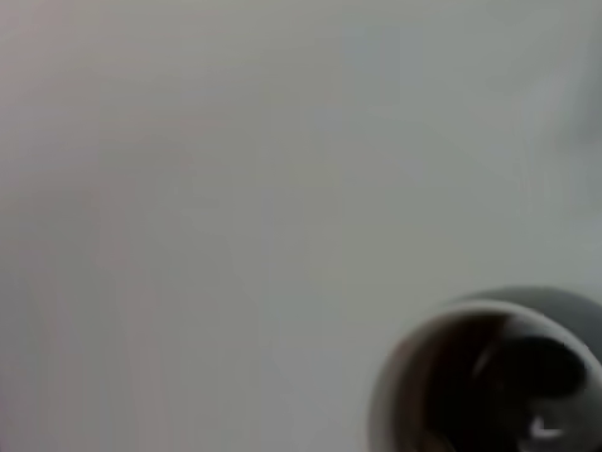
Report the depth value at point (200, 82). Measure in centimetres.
Close to 40.6 centimetres.

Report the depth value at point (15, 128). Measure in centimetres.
Close to 47.5 centimetres.

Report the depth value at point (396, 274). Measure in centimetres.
Close to 33.7 centimetres.

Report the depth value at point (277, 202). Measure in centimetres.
Close to 37.4 centimetres.

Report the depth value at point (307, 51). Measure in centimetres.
Close to 37.5 centimetres.

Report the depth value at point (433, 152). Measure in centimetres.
Close to 33.5 centimetres.

